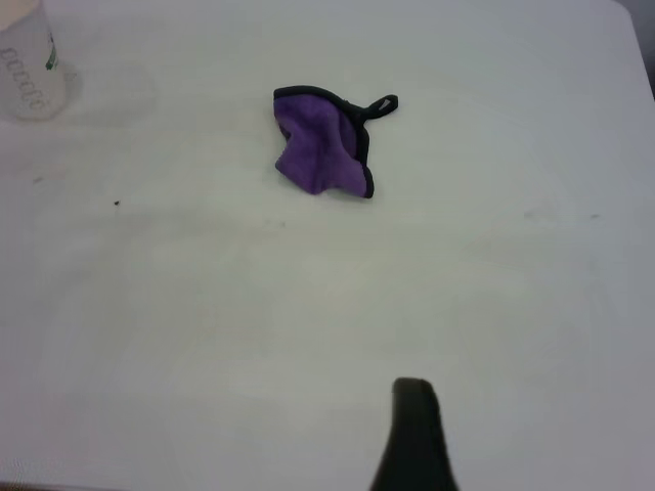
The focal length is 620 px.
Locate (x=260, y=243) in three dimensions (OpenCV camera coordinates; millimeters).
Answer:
(-53, -6, 540)

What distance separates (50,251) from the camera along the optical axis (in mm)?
535

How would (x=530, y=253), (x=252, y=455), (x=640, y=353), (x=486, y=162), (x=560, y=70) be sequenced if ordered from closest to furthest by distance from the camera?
(x=252, y=455), (x=640, y=353), (x=530, y=253), (x=486, y=162), (x=560, y=70)

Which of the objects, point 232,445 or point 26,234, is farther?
point 26,234

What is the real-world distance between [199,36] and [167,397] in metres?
0.402

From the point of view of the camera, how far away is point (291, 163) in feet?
1.860

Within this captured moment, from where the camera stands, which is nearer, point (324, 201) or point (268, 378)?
point (268, 378)

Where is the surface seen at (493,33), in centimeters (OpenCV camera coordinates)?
(18.7, -23.7, 68.2)

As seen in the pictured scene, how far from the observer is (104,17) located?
69.2 centimetres

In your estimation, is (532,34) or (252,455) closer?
(252,455)

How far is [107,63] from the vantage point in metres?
0.654

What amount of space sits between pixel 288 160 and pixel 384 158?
0.093 metres

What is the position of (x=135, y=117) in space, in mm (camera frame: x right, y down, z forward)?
(-183, -132, 616)

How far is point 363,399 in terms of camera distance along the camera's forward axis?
0.469 m

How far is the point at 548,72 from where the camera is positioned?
65.1 centimetres

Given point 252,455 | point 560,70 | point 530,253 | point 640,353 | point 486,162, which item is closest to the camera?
point 252,455

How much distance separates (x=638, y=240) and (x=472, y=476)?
0.258 metres

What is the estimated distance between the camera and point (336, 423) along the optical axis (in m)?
0.459

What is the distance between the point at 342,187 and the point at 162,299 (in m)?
0.188

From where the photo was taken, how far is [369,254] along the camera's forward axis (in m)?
0.535

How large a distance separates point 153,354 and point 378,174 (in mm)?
257

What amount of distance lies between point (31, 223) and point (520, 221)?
1.412 feet

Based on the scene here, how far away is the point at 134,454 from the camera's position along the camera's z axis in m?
0.448
